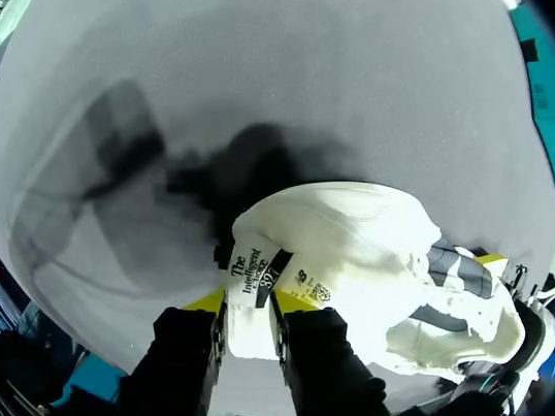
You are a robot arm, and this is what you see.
**Compute the depth difference, the surface at (x=264, y=366) minus the surface at (x=324, y=152). (in centimeters)**
about 5.0cm

**How far is the surface at (x=279, y=97) to the surface at (x=235, y=192)? (in centimeters)**
about 7.4cm

**What distance separates the surface at (x=285, y=64) from the camera? (in centimeters)**
about 13.1cm

**How far away from the viewer does the surface at (x=89, y=105) sit? (in centimeters)**
about 13.0cm

**For this image, determine the depth of the surface at (x=300, y=174). (in centimeters)**
about 15.0cm

**In three-dimensional space, how far apart are the surface at (x=264, y=366) and the surface at (x=285, y=64)? (in centimeters)**
about 28.6cm

**Give me the depth of the surface at (x=279, y=97). (in centimeters)**
about 13.7cm

